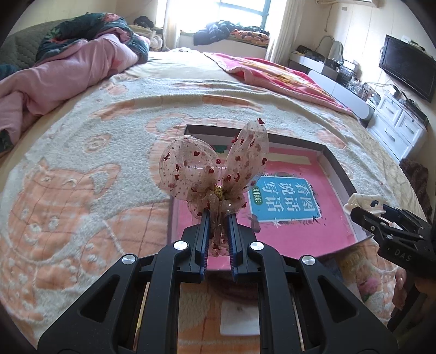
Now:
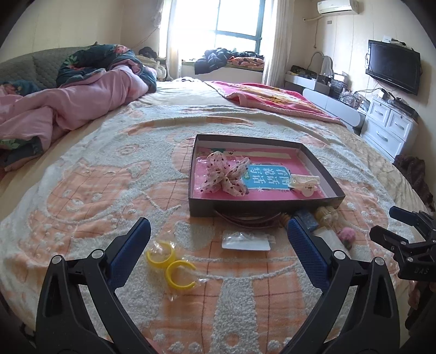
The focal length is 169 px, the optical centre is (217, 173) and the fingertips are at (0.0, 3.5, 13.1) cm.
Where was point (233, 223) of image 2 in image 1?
[235, 290]
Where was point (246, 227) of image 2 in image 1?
[252, 297]
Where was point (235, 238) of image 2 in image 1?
[238, 316]
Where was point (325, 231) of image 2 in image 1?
[350, 285]
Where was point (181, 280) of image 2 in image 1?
out of view
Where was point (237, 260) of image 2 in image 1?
[239, 342]
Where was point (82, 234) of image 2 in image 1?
[42, 284]
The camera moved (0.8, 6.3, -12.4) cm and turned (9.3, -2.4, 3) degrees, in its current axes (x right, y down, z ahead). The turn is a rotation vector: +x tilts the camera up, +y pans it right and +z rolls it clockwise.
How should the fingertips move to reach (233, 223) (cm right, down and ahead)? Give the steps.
Same point in image 1: (235, 290)
Lens distortion: too large to triangulate
Estimated depth ≈ 22.5 cm
Right of the camera ≈ 2.3 cm
Down from the camera ≈ 7.0 cm
Offset = (right, down, depth) - fingertips = (2.3, 7.0, 22.5) - (0.0, 3.5, 13.1) = (2.3, 3.5, 9.4) cm
Between the fingers? no
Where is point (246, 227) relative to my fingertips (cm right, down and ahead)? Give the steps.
Same point in image 1: (252, 297)
Lens distortion: too large to triangulate
Estimated depth ≈ 22.2 cm
Right of the camera ≈ 4.0 cm
Down from the camera ≈ 7.5 cm
Offset = (right, down, depth) - fingertips = (4.0, 7.5, 22.2) - (0.0, 3.5, 13.1) = (4.0, 4.0, 9.1) cm
Between the fingers? no
